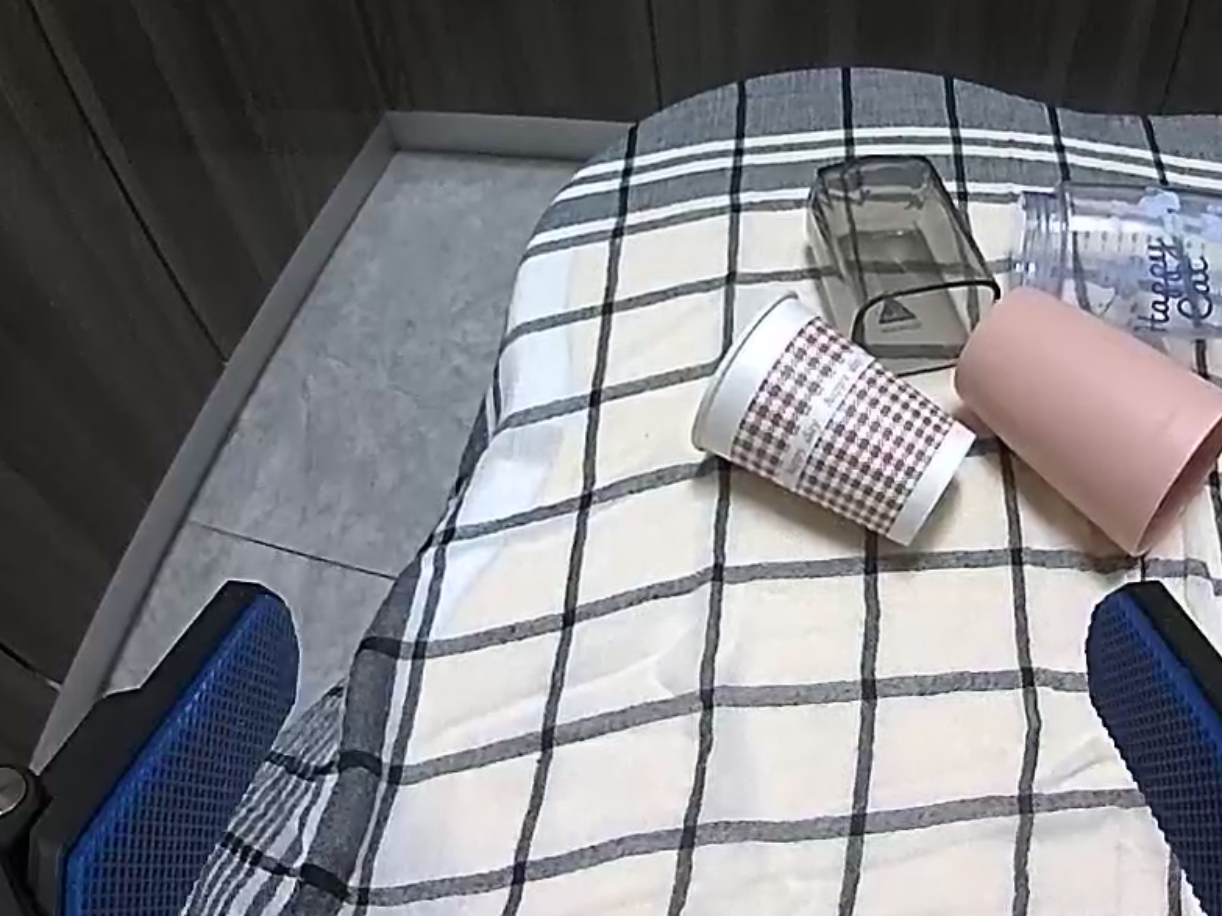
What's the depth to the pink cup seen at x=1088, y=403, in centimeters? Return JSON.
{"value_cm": 33.6}
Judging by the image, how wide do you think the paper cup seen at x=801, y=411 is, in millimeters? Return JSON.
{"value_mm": 57}
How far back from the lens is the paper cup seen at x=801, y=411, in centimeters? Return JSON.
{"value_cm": 34.4}
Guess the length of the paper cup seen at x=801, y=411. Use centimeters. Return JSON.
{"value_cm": 9.4}
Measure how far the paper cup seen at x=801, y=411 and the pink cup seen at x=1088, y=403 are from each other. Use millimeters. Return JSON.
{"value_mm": 109}
